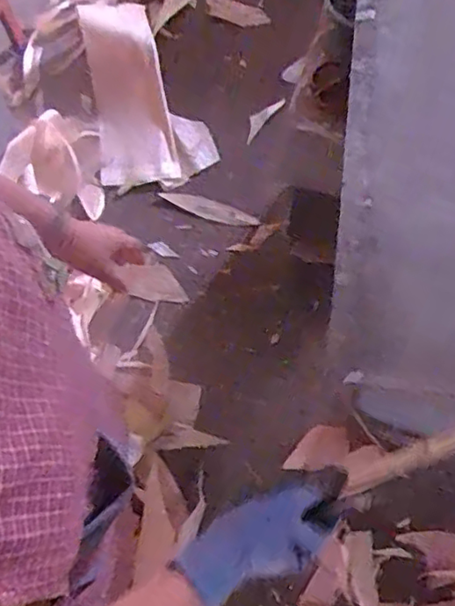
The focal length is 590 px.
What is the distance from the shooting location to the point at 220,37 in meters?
1.885

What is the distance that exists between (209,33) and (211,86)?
0.190 m

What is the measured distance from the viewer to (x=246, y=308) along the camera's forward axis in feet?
5.027

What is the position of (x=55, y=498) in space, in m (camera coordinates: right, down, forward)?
(-0.086, 0.098, 0.300)

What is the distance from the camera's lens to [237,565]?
1.311 metres

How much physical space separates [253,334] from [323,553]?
54.3 centimetres

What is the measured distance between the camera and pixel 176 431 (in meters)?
1.424

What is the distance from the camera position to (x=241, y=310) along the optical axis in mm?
1532

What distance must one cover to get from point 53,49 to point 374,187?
4.758 feet

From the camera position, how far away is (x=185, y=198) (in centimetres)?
165.4

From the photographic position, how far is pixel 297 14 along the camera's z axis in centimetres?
184.1

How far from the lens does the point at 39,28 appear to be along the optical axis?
188.0 centimetres

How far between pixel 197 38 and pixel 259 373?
1.122 metres

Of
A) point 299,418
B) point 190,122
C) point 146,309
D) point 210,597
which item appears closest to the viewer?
point 210,597

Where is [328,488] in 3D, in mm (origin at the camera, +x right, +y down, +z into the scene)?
(232, 429, 1353)

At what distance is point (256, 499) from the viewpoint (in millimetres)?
1364

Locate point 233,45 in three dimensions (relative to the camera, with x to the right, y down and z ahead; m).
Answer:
(0.019, -0.799, 1.865)

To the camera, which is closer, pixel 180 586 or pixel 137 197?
pixel 180 586

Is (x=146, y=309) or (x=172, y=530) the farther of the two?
(x=146, y=309)

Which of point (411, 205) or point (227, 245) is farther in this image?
point (227, 245)

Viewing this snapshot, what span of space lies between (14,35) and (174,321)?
40.02 inches

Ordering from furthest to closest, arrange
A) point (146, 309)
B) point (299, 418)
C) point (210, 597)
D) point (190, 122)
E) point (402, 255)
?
point (190, 122) → point (146, 309) → point (299, 418) → point (210, 597) → point (402, 255)

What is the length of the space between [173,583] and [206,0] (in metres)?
1.695
